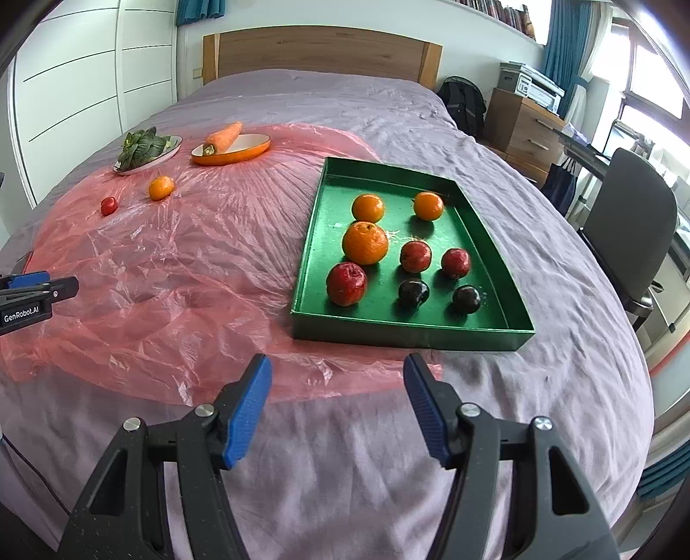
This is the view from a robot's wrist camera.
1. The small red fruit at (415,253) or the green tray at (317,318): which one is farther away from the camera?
the small red fruit
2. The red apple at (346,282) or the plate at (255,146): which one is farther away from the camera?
the plate
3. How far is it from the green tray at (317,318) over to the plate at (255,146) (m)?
0.412 m
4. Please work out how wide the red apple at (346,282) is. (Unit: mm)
33 mm
